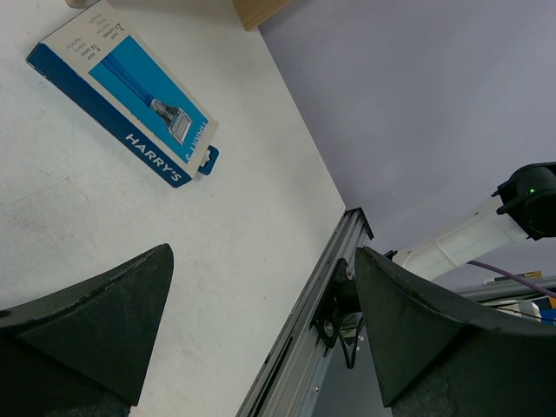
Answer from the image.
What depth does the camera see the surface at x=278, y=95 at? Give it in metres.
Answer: 0.722 metres.
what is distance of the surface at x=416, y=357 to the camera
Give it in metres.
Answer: 0.084 metres.
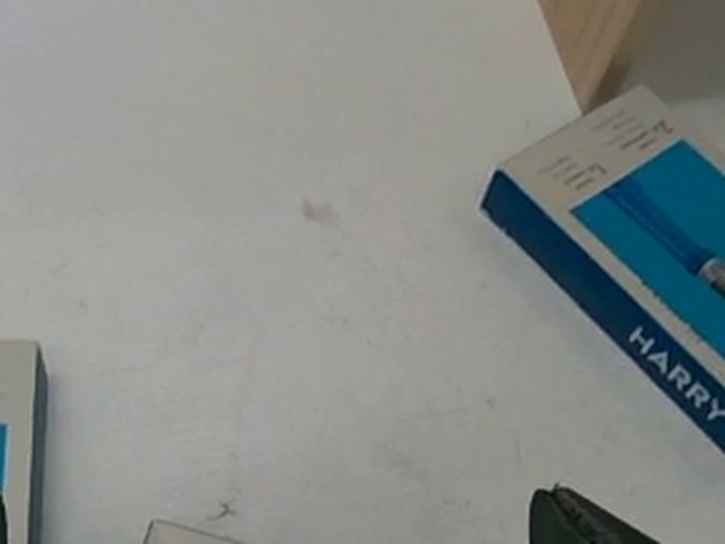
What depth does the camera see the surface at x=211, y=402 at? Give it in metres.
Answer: 0.446 metres.
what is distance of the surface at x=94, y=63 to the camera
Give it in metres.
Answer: 0.552 metres.
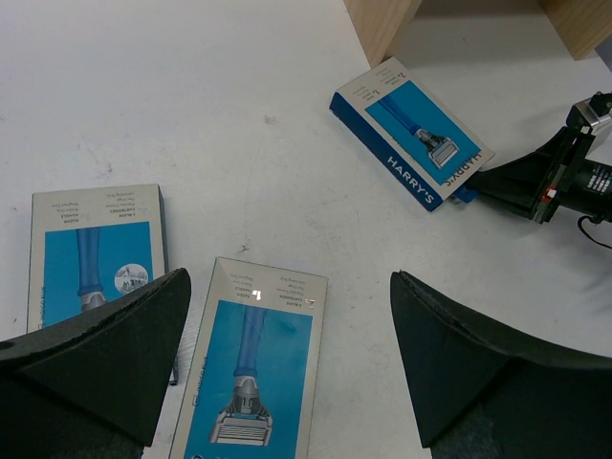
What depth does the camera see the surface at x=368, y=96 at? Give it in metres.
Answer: 0.469 metres.
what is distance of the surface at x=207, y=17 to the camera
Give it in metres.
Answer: 0.505 metres.
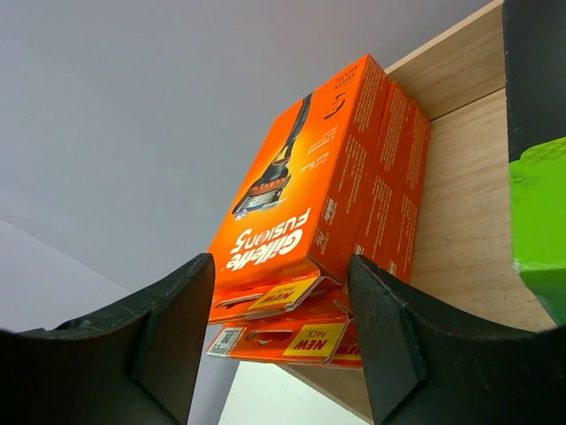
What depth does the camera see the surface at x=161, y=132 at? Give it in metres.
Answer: 0.450 metres.
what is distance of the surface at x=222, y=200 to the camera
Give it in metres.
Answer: 0.519 metres.
